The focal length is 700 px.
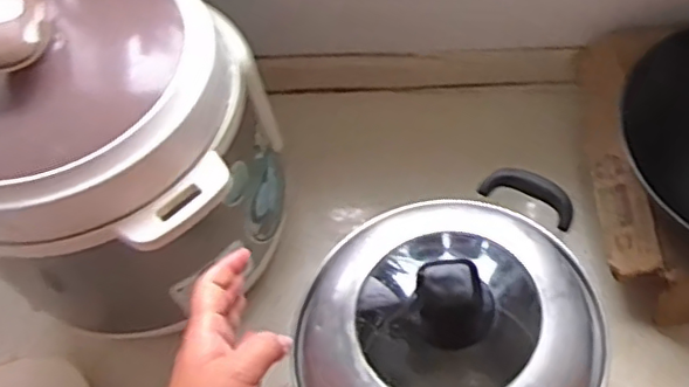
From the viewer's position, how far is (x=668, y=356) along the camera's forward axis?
2.295 feet

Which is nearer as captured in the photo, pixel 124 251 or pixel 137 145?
pixel 137 145

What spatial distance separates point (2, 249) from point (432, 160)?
1.637ft

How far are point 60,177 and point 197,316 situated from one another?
0.527ft

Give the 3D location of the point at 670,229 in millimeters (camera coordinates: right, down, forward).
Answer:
(339, 37, 682)

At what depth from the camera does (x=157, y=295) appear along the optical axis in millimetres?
790

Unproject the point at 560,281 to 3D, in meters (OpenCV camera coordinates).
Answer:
(0.182, 0.074, 0.566)

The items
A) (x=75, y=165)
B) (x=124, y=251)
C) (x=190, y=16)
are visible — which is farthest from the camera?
(x=124, y=251)

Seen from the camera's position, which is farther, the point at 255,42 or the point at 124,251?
the point at 255,42

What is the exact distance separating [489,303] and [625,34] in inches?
17.35

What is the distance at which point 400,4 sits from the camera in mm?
944

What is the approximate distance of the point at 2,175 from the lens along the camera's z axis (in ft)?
1.852

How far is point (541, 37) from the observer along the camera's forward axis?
0.956 meters

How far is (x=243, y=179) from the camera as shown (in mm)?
675

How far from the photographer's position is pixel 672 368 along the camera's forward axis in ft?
2.265

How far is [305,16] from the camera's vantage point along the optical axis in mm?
922

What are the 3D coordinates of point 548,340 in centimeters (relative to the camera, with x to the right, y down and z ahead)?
(16.3, 11.8, 54.0)

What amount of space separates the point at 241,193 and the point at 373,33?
380mm

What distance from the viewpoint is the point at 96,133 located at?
0.571 meters

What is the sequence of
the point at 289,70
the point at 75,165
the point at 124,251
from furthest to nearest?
the point at 289,70 → the point at 124,251 → the point at 75,165

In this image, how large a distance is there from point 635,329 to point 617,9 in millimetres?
445

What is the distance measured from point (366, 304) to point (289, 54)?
1.411 ft

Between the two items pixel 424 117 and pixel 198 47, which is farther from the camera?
pixel 424 117
